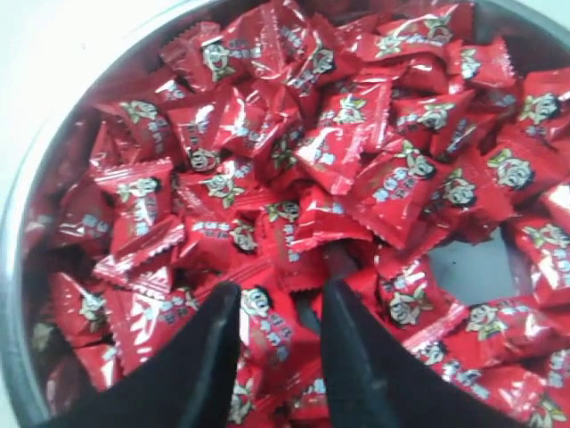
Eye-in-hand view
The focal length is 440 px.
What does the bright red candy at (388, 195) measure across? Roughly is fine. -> about 24 millimetres
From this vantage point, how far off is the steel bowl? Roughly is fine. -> about 174 millimetres
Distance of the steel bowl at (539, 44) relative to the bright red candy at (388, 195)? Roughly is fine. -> about 89 millimetres
